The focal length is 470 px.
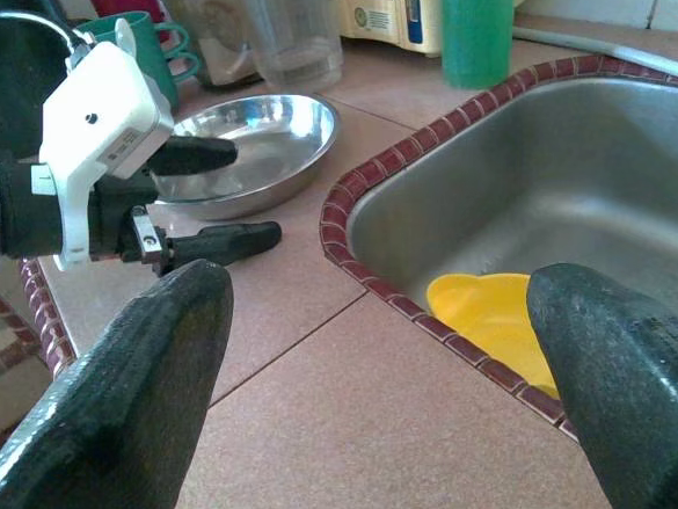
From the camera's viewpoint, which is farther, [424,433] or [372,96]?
[372,96]

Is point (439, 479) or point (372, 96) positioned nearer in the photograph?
point (439, 479)

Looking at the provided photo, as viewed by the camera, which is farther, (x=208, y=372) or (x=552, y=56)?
(x=552, y=56)

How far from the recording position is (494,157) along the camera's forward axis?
16.76 inches

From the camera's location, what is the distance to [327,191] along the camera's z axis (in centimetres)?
33.8

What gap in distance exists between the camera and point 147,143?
0.210m

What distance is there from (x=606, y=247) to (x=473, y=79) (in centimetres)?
21.0

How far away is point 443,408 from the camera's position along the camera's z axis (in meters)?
0.196

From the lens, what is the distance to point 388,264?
0.381m

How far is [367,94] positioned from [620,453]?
41.8 centimetres

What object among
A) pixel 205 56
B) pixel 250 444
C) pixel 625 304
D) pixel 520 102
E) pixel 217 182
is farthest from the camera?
pixel 205 56

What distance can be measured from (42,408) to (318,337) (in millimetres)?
183

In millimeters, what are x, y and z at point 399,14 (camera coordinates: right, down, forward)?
(57, -227, 437)

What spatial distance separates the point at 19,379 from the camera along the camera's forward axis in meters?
0.447

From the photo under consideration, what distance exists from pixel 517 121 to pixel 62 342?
398 millimetres

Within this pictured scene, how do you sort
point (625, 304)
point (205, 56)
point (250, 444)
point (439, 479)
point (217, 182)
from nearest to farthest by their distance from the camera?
point (625, 304), point (439, 479), point (250, 444), point (217, 182), point (205, 56)

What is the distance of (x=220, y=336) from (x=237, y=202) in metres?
0.229

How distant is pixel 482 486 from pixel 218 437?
0.364ft

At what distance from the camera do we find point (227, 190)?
363 millimetres

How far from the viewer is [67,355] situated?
0.264 m

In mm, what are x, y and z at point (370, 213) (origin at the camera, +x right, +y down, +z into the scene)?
(23, -30, 347)

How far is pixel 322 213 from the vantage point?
1.037 feet

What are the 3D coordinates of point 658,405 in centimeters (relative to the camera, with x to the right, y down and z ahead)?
(4.2, 2.0, 6.2)
